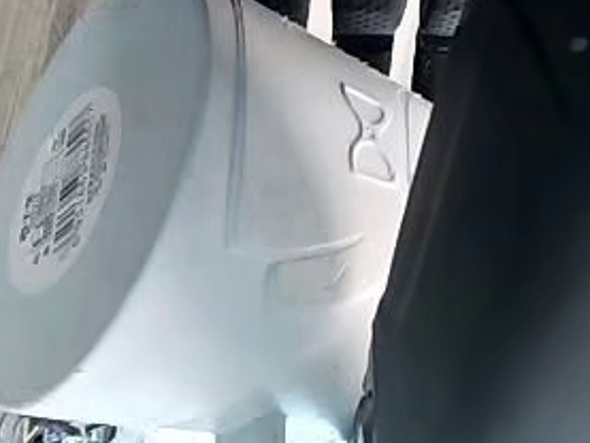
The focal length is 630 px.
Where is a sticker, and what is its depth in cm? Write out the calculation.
Location: (69, 179)
Opposite edges: (21, 288), (109, 89)
Size in pixels = sqrt((109 - 21)^2 + (288 - 89)^2) = 218 px
Actual size ≈ 3.3 cm
Depth = focal length * actual size / size in pixels = 630 * 3.3 / 218 = 9.5 cm
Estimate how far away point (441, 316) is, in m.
0.056
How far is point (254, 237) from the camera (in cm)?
7.7
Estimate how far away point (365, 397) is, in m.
0.082
